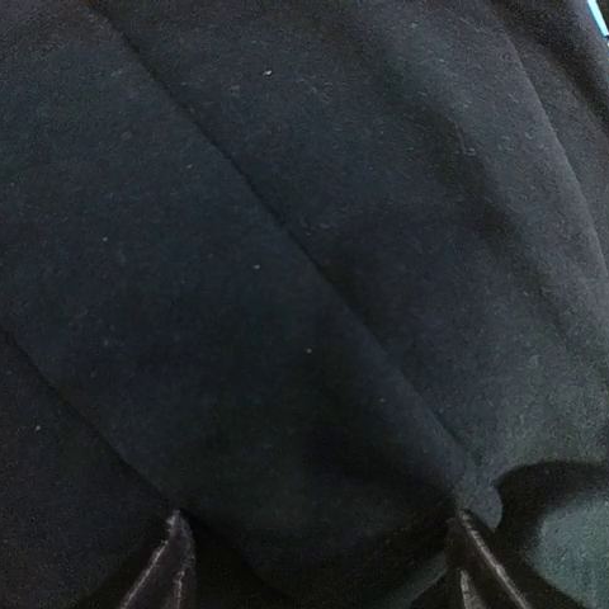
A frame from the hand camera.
[INFO] finger alignment to the clothing at pixel (360,272): 9 millimeters right / 52 millimeters up.
[INFO] the clothing at pixel (360,272) approach-axis distance ahead of gripper: 37 millimeters.
